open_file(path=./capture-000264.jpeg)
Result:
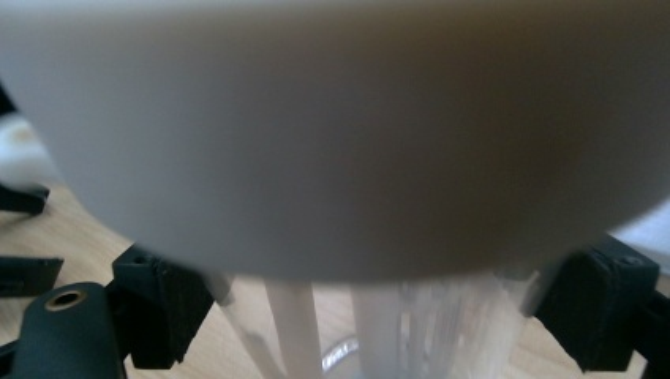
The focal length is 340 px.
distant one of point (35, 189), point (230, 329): point (35, 189)
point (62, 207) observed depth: 10.9 inches
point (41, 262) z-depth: 7.8 inches
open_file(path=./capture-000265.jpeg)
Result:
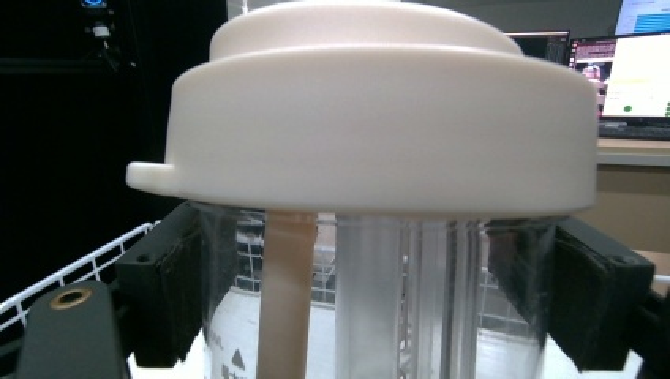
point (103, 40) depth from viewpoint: 44.5 inches
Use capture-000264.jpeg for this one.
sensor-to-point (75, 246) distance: 9.5 inches
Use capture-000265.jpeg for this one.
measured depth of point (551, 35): 63.4 inches
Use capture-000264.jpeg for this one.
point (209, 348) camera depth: 6.8 inches
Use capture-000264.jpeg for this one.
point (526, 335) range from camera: 6.3 inches
